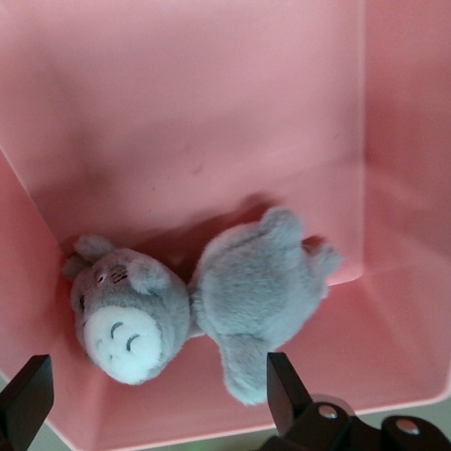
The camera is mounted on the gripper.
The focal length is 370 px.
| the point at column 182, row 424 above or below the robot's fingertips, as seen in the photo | below |
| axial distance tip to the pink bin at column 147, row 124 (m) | 0.064 |
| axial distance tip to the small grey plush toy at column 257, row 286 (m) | 0.045 |
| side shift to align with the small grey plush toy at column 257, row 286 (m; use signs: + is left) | -0.053 |
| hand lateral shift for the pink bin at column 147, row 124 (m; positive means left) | 0.010 |
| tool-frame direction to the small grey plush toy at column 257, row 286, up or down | up |
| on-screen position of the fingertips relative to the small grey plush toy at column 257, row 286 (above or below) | below |
